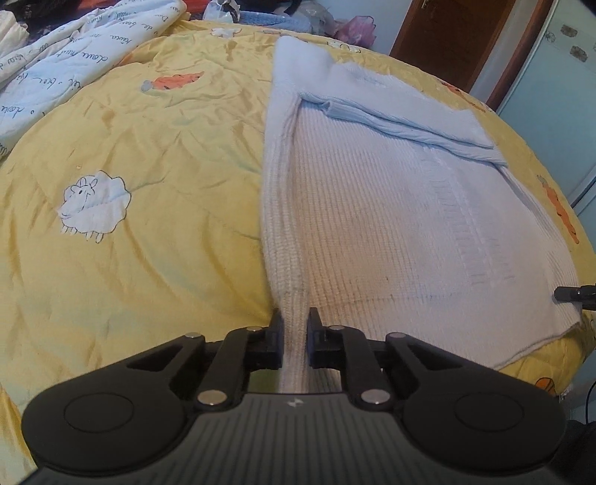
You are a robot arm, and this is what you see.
Question: What depth would a depth sensor at the camera report for the brown door @ (455, 41)? Measure in centimetres.
Answer: Approximately 167.5 cm.

Question: Which one is more in the foreground, pixel (190, 59) or the pale blue-white knitted sweater @ (391, 209)?
Answer: The pale blue-white knitted sweater @ (391, 209).

Question: For this image, determine the depth of pixel (257, 314). Measure in centimetres.
Answer: Approximately 16.1 cm.

Question: Say the depth of the yellow quilt @ (149, 187). Measure in centimetres.
Answer: Approximately 19.2 cm.

Question: Pixel (406, 146) is how far from the camera? Measure in centimetres.
Answer: Approximately 32.1 cm.

